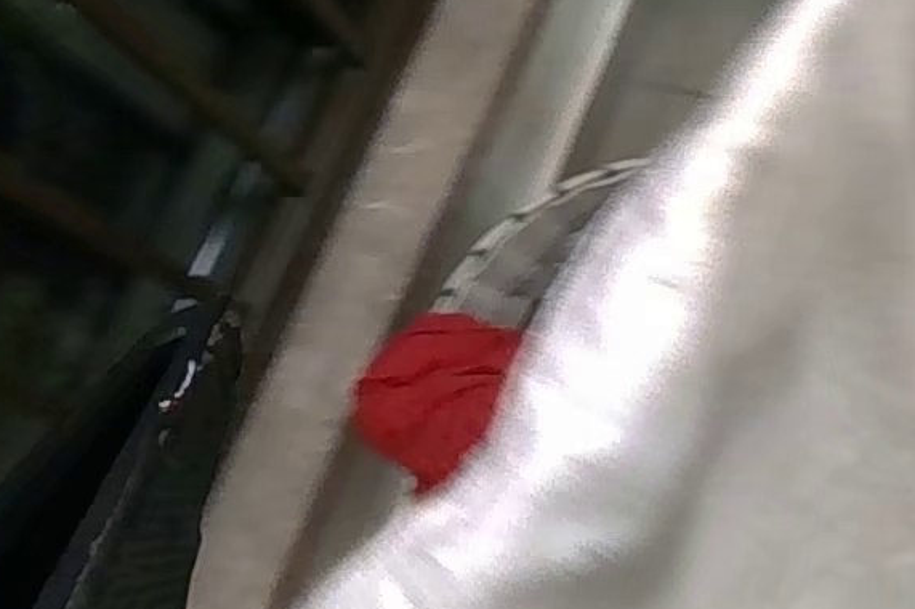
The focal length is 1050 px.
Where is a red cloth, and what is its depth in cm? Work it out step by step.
Pixel: (428, 385)
Endpoints: (383, 455), (485, 324)
Size in pixels = sqrt((485 - 383)^2 + (455 - 324)^2) = 166 px
Real size ≈ 12.6 cm
Depth = focal length * real size / size in pixels = 1050 * 12.6 / 166 = 79.7 cm
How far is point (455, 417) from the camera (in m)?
0.763
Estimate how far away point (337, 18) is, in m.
0.898
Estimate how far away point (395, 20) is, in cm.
94.9
